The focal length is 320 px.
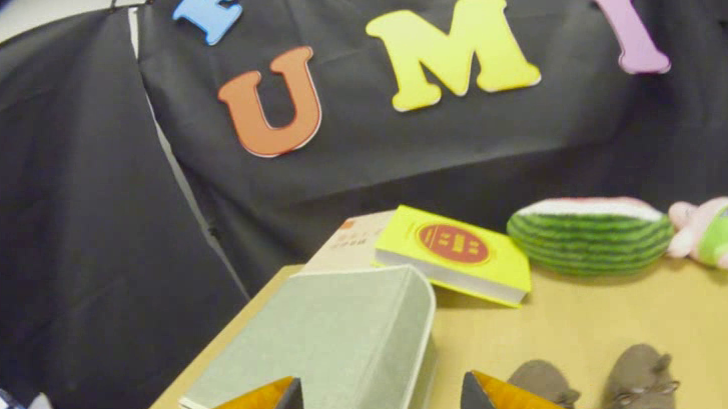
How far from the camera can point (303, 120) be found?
0.854 metres

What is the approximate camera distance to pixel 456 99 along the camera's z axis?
0.693 meters

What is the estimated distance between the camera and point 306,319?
32.1 centimetres

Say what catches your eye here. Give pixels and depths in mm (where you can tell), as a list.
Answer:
- watermelon-slice plush (590, 235): 410 mm
- light wooden tabletop (630, 320): 319 mm
- small pink-and-green stuffed toy (715, 230)
- yellow book (455, 252): 502 mm
- pale book (351, 242): 644 mm

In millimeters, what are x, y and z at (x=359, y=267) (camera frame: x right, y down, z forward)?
(-7, 119, 523)

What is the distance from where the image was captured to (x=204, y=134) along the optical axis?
39.07 inches

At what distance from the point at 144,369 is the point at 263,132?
0.971m

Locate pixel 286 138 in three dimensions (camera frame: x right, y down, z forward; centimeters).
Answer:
(-21.9, -22.1, 89.1)

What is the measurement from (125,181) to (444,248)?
1.071 meters

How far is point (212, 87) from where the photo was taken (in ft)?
3.154

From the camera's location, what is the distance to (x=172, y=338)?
0.861 meters

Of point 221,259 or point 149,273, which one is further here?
point 221,259

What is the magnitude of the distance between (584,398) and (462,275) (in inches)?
11.07

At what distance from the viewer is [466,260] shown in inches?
19.06

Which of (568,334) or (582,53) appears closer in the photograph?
(568,334)

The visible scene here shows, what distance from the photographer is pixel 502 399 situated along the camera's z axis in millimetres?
100

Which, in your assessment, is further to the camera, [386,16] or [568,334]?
[386,16]

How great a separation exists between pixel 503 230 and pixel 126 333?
3.908 ft
